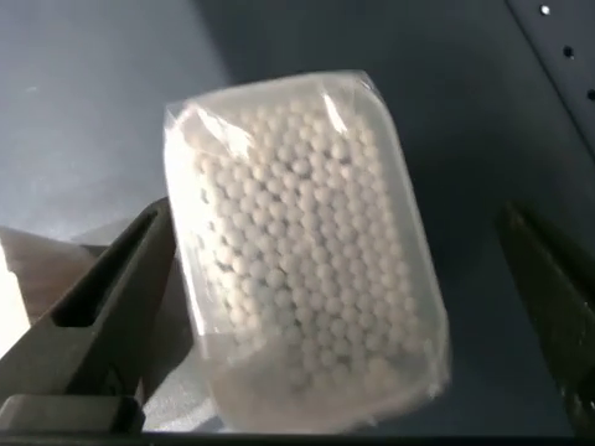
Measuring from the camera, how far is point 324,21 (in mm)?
214

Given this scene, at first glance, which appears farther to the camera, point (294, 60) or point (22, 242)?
point (294, 60)

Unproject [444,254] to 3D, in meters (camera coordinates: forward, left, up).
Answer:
(0.193, -0.070, -0.015)

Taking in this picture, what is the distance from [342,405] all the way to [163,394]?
0.10m

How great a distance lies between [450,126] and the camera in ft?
0.68

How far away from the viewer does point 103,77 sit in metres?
0.20

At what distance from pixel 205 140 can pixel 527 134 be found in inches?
6.81

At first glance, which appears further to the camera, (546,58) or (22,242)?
(546,58)

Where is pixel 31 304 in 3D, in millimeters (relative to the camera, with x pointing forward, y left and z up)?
(109, 70, -22)

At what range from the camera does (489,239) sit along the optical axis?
0.19 metres

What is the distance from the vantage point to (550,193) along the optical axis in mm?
199

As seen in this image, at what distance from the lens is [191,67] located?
8.09 inches

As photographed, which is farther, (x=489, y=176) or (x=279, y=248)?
(x=489, y=176)

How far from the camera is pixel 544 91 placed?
0.21 meters

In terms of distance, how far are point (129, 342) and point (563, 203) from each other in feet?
0.67

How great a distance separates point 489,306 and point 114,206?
179 millimetres

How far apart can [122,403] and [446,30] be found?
0.23 m

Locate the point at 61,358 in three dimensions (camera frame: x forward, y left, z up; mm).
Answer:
(73, 42, -24)

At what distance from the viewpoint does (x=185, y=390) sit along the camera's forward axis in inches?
6.73

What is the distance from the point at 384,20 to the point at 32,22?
17.8cm

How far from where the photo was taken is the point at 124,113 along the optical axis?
199 mm
